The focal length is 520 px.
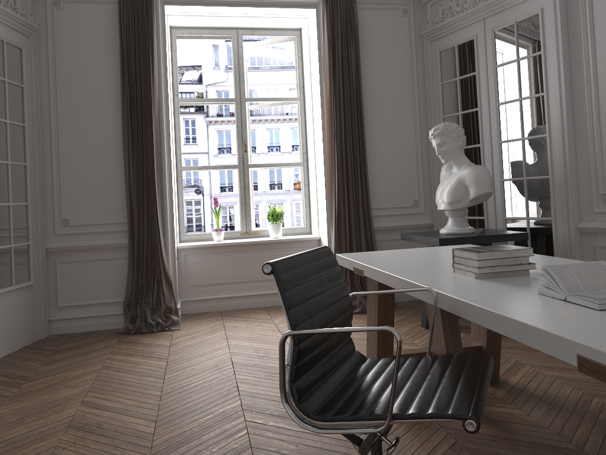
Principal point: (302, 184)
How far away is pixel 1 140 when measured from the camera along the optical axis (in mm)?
4134

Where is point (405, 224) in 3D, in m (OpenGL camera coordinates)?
(1.05, -0.41, -5.34)

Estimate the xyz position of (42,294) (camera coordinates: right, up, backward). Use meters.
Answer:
(-2.27, -0.95, -4.55)

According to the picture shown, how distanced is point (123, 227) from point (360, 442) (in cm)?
385

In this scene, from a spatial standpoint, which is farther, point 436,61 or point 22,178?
point 436,61

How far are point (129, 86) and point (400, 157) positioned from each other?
2.74m

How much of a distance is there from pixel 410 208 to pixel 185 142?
4.35 meters

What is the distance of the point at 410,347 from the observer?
12.3ft

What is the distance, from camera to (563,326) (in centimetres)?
130

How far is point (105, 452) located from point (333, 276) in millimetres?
1434

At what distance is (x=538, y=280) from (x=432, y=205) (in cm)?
343

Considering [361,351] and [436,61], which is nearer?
[361,351]

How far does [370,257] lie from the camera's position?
116 inches

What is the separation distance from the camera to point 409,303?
17.2 feet

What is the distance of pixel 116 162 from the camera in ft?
15.9

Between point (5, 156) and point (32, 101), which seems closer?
point (5, 156)

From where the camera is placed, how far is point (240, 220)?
5.86 metres

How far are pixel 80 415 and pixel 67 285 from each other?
7.06ft

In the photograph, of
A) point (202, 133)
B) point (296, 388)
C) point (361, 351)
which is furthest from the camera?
point (202, 133)

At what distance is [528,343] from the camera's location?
4.44 ft

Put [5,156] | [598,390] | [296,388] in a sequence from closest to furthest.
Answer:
1. [296,388]
2. [598,390]
3. [5,156]

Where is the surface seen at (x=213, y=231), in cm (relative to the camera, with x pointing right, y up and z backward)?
(-94, -48, -547)

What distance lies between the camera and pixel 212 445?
2378 mm
